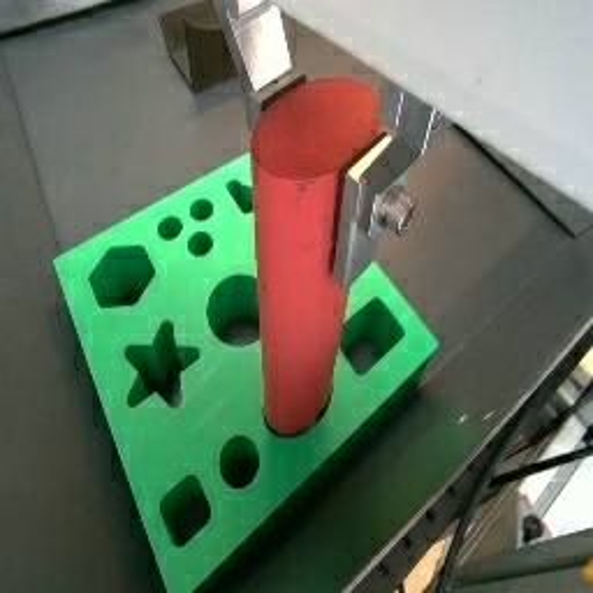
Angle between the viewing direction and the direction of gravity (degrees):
35
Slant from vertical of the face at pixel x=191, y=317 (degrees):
89
